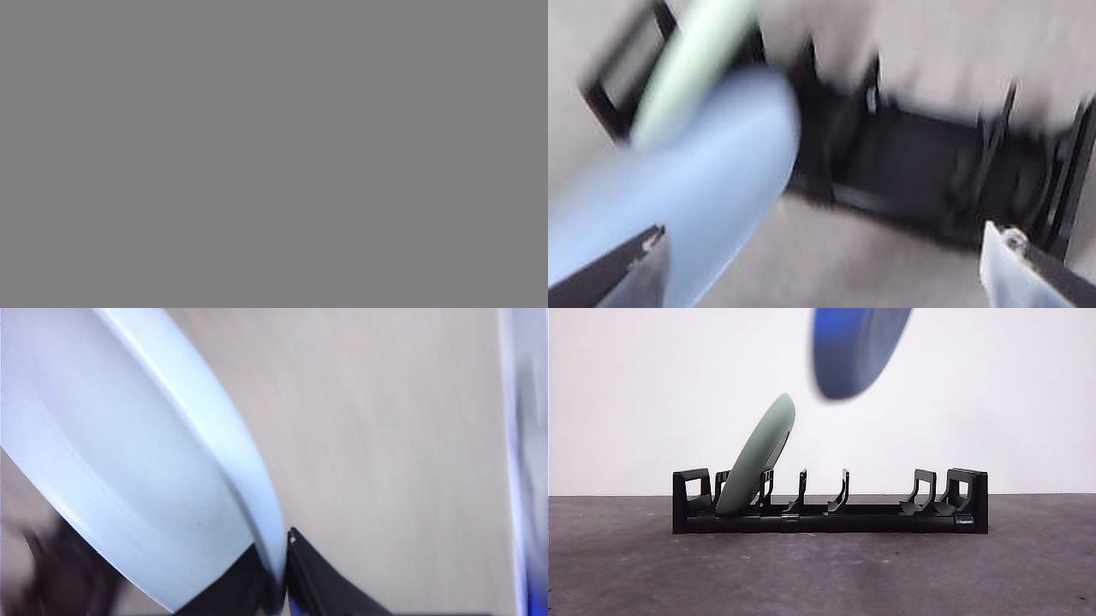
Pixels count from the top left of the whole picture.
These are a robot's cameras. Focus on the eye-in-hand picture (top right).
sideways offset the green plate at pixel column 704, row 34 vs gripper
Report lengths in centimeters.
Taken left-right from the claw, the green plate at pixel column 704, row 34 is located 9.5 cm to the left.
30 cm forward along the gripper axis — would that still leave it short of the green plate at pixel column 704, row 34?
yes
